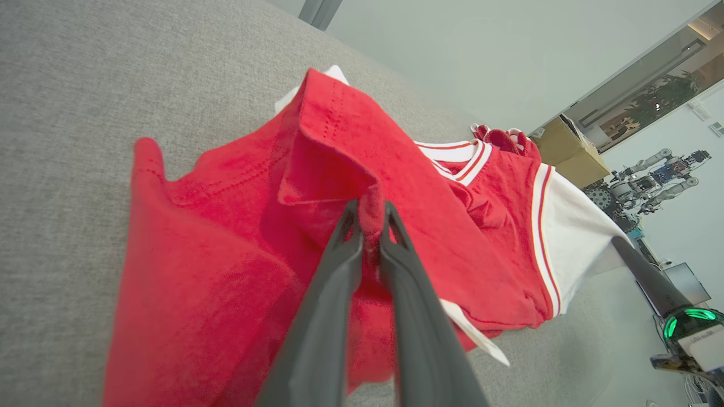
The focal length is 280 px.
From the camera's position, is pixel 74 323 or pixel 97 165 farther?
pixel 97 165

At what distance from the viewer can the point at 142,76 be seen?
14.2 centimetres

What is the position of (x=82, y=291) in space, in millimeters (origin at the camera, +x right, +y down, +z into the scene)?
(-96, 34, 90)

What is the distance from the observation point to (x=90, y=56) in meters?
0.131

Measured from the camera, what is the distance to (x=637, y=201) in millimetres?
2235

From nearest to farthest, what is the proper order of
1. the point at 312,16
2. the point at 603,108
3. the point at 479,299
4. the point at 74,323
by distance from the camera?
the point at 74,323, the point at 479,299, the point at 312,16, the point at 603,108

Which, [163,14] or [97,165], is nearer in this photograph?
[97,165]

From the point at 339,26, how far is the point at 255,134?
572 millimetres

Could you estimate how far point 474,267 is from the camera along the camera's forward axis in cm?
16.4

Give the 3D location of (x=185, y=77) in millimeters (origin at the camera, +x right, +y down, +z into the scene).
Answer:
(-102, -68, 158)

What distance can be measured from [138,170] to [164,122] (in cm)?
3.4

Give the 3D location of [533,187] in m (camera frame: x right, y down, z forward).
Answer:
(0.185, -0.006, 0.292)

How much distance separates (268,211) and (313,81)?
0.209ft

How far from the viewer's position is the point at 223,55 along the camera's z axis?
0.615 ft

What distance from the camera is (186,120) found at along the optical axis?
0.472 ft

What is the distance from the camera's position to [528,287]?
23.5cm

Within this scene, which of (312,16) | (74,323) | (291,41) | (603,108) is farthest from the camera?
(603,108)

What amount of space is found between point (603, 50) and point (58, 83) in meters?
1.195

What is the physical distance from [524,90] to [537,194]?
2.550 feet

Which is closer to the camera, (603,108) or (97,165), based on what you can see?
(97,165)

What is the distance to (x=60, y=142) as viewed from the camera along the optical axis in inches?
4.17

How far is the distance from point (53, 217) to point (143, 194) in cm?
2.9

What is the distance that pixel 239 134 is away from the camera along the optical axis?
15.9 cm
